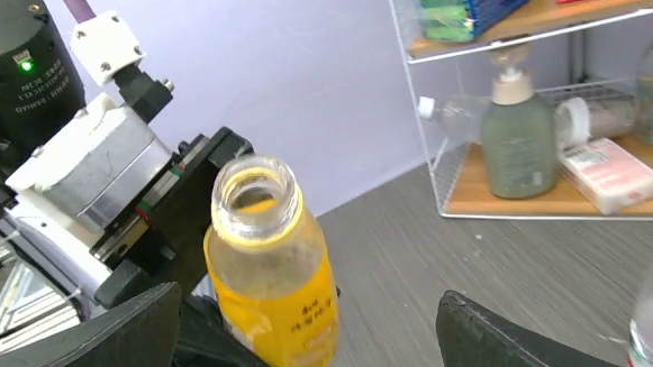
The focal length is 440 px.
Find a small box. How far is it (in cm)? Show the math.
Location: (459, 5)
Edge pixels: (418, 7), (518, 7)
Apparent size = 518 - 418 = 100 px
Actual size ~ 10.5 cm
Distance = focal length * actual size / apparent size = 440 * 10.5 / 100 = 46.2 cm
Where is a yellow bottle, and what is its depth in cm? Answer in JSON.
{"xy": [265, 248], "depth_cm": 15.4}
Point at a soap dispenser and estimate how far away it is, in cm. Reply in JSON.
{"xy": [518, 120], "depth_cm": 52.1}
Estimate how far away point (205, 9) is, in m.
0.621
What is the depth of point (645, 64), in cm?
52.9
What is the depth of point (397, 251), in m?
0.632
